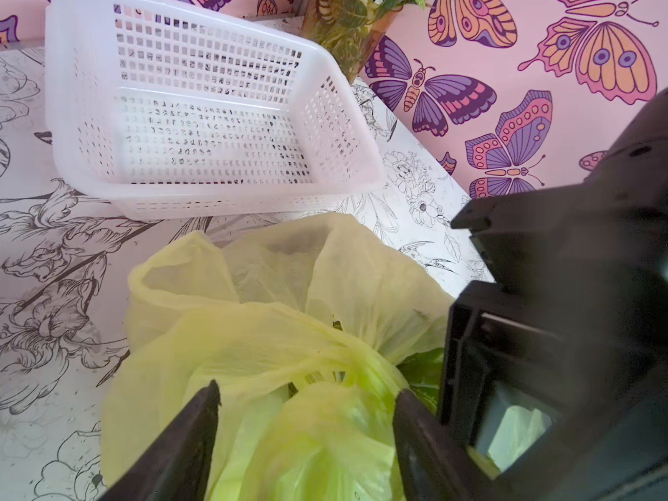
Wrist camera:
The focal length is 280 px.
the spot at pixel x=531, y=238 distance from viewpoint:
9.7 cm.
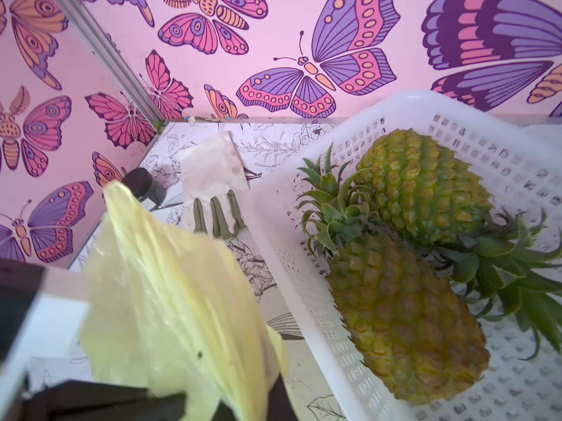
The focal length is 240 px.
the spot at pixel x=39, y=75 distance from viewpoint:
41.1 cm.
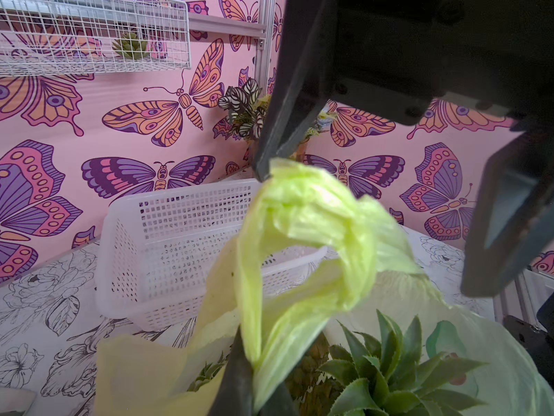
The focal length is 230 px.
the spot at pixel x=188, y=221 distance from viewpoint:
51.2 cm.
